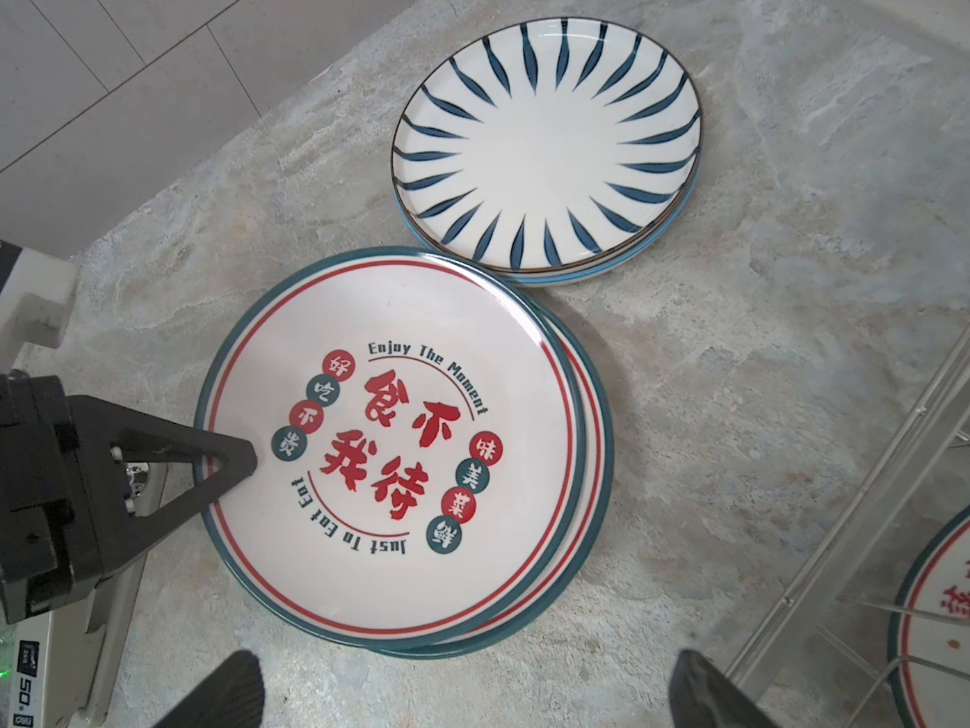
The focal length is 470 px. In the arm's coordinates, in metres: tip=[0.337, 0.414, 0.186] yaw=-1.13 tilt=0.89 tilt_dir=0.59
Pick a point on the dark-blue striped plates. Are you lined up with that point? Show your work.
Dark-blue striped plates: at (548, 149)
Spot straight below the gripper: (504, 647)
Error right in the picture ≈ 0.047 m
Error up in the picture ≈ 0.289 m
Picture right, in the arm's axes = (cos(yaw), sin(yaw)) = (cos(-1.13), sin(-1.13)) = (0.427, -0.904)
Picture up, in the arm's axes = (-sin(yaw), cos(yaw)) = (0.904, 0.427)
Move = error right × picture right + error up × picture up = 0.047 × (0.427, -0.904) + 0.289 × (0.904, 0.427) = (0.281, 0.081) m
New position = tip + move = (0.337, 0.414) + (0.281, 0.081) = (0.618, 0.495) m
Distance to move = √(0.281² + 0.081²) = 0.292 m
Lined up (within 0.02 m)? 0.292 ≥ 0.02, so no
